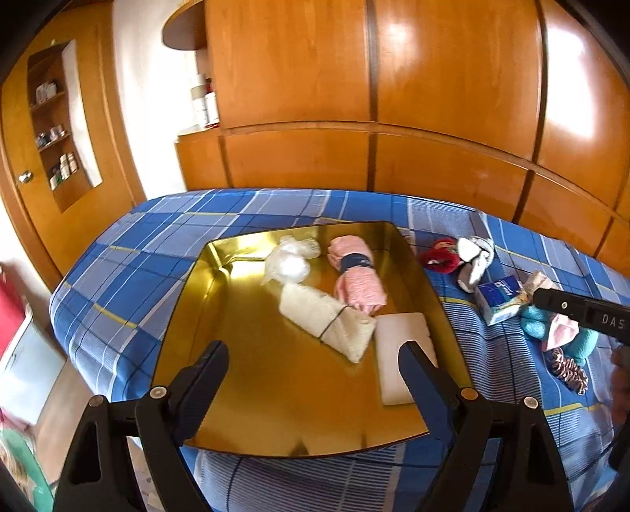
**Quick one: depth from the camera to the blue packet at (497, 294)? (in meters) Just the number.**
0.246

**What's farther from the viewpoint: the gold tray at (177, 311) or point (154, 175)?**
point (154, 175)

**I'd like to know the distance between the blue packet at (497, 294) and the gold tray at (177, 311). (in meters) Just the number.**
0.390

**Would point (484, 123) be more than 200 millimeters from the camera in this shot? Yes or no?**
yes

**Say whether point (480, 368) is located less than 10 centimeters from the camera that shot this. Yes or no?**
no

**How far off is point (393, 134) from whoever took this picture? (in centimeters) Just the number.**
42.1

